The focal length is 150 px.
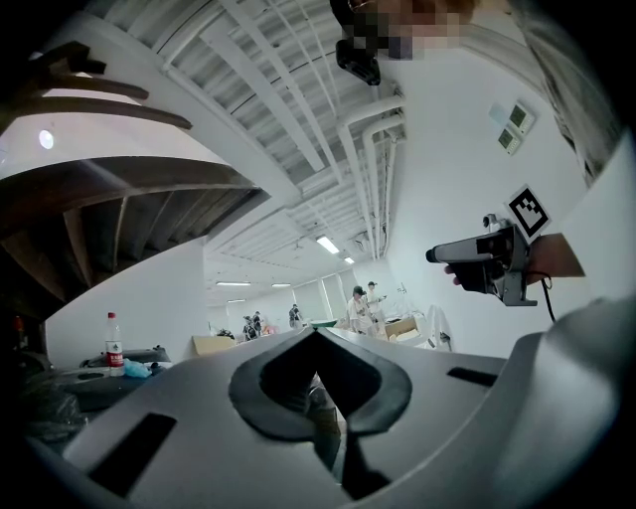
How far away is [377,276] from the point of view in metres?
4.83

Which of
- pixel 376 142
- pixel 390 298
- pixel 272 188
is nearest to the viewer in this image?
pixel 376 142

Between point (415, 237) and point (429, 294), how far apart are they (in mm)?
926

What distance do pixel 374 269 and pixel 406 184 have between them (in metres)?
3.85

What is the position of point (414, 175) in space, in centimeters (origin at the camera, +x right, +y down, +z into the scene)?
(91.5, -74.3, 115.3)

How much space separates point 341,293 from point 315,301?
1.01 meters

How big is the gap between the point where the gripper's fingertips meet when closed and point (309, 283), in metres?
5.71

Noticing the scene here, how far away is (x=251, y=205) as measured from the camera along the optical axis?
159.0cm

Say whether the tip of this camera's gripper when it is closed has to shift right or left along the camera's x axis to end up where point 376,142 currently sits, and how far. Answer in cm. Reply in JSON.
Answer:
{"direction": "right", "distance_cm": 50.4}

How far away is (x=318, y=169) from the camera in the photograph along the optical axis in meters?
1.23

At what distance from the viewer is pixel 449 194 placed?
77.8 cm

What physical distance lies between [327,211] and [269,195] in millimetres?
1203

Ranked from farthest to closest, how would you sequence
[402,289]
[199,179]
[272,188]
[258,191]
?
1. [402,289]
2. [258,191]
3. [272,188]
4. [199,179]

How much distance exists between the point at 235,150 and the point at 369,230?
96.87 inches

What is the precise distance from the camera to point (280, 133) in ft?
3.56

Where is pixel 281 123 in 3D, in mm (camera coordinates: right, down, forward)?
(-220, -848, 773)

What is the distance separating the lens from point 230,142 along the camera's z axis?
81.4 cm

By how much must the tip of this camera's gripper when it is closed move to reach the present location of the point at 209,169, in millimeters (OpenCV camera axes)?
(-697, -609, 664)

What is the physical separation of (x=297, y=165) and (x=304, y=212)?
0.90 meters

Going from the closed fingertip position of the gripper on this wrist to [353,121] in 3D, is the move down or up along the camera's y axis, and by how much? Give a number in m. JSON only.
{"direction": "up", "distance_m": 0.948}

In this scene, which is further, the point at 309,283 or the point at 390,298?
the point at 309,283

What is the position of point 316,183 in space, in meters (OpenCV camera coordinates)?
(0.005, -0.782, 1.539)

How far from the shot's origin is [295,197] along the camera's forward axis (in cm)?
159.0

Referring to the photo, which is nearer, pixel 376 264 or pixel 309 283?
pixel 376 264

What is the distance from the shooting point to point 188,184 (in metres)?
0.62

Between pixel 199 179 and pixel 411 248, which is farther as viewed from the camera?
pixel 411 248

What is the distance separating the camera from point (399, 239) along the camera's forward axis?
2577mm
